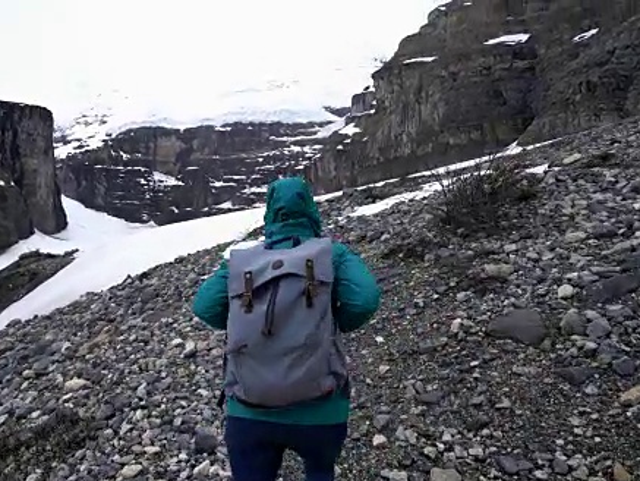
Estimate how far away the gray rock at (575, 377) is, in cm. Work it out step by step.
Edges: (557, 374), (593, 372)
Real size: about 24.0 cm
Apparent size = sqrt((593 - 557)^2 + (374 - 372)^2) = 36 px
Focal length: about 560 px
Distance from the camera = focal length * real size / apparent size = 560 * 24.0 / 36 = 373.3 cm
